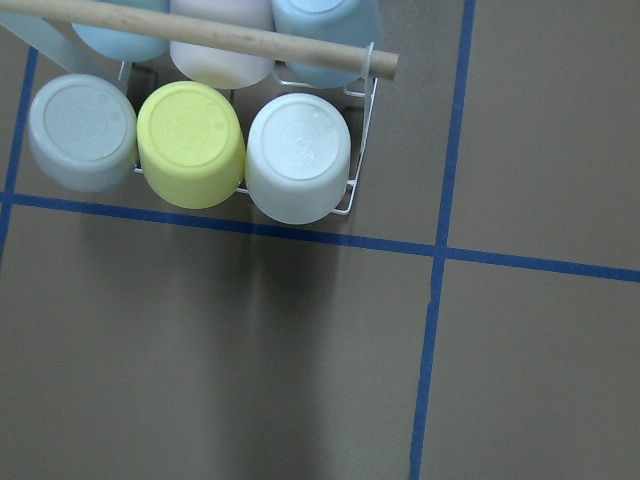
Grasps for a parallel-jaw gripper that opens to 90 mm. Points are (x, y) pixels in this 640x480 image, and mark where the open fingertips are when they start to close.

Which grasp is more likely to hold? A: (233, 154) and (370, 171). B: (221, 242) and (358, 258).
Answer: A

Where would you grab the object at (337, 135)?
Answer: [[239, 147], [363, 182]]

